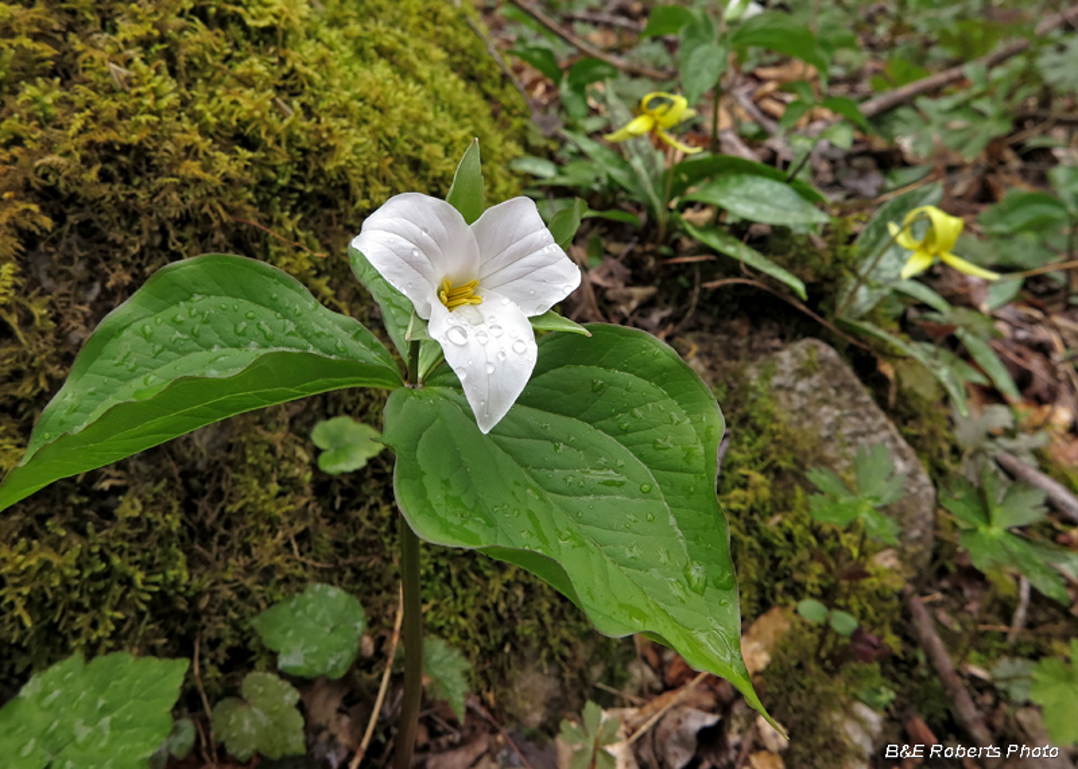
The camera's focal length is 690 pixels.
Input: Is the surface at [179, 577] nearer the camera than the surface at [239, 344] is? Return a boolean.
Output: False
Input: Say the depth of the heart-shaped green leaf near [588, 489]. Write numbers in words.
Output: Seventeen centimetres.
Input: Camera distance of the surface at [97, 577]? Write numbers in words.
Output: Twenty-one centimetres.
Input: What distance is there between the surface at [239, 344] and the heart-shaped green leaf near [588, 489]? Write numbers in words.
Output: Nine centimetres.
